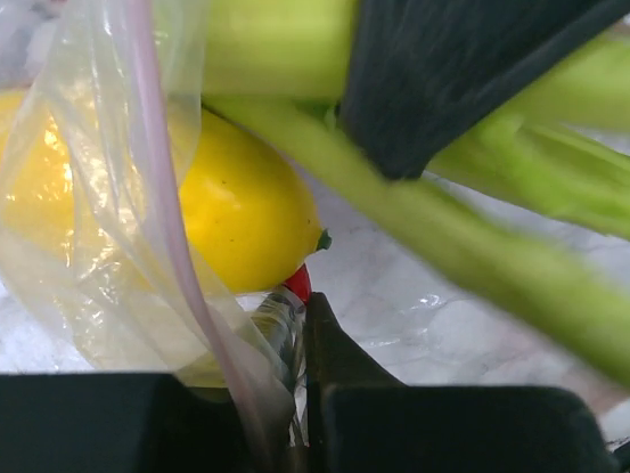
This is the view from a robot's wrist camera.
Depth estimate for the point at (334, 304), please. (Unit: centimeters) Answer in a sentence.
The camera is 26.2 cm from the point at (334, 304).

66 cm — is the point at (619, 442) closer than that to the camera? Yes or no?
Yes

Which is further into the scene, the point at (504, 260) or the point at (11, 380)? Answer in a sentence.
The point at (504, 260) lies farther out.

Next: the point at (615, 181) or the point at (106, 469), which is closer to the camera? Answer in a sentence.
The nearer one is the point at (106, 469).

